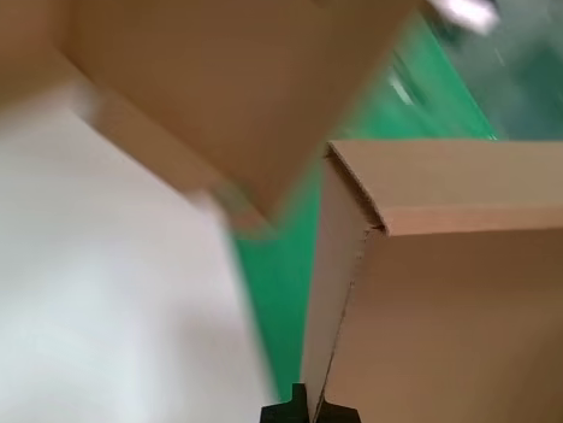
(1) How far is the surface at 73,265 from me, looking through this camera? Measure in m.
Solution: 0.341m.
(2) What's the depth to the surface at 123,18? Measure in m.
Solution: 0.384m.
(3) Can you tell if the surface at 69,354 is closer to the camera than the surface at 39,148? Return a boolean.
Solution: True
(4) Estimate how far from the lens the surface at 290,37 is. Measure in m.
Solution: 0.335m.
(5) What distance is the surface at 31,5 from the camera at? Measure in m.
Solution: 0.370m.
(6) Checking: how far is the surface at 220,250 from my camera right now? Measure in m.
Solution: 0.417m.
